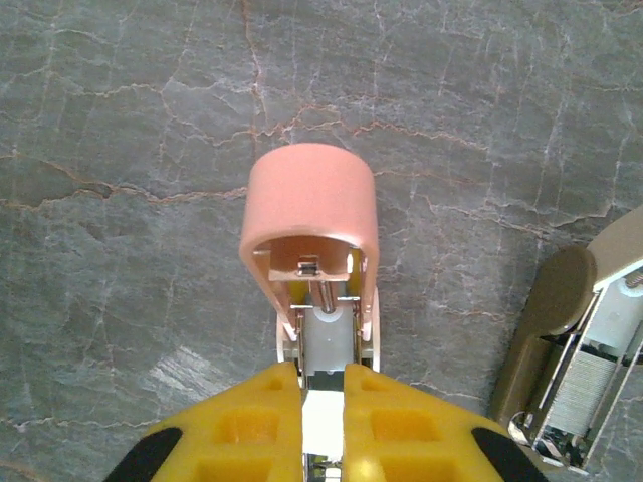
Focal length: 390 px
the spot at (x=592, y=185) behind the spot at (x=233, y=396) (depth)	4.5cm
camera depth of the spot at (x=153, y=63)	12.9cm
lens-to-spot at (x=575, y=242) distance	12.1cm
